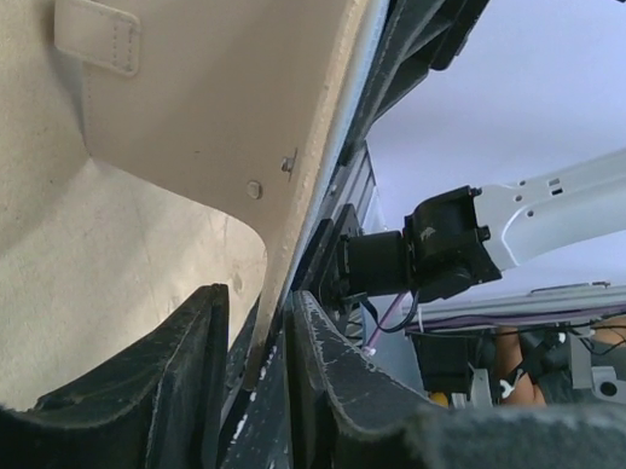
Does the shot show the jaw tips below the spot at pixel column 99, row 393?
No.

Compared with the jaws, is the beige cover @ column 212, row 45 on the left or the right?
Left.

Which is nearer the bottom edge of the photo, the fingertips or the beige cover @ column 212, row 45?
The fingertips.

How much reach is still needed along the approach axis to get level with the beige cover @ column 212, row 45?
57 millimeters.

